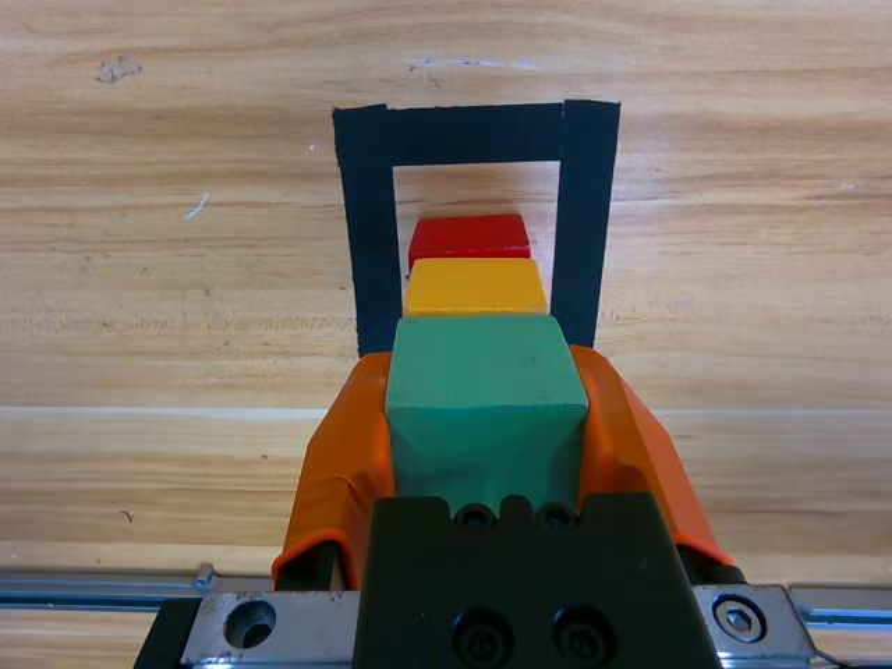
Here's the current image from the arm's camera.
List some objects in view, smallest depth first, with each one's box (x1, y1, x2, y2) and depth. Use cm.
yellow block: [403, 258, 546, 316]; 15.5 cm
red block: [408, 213, 530, 269]; 18.9 cm

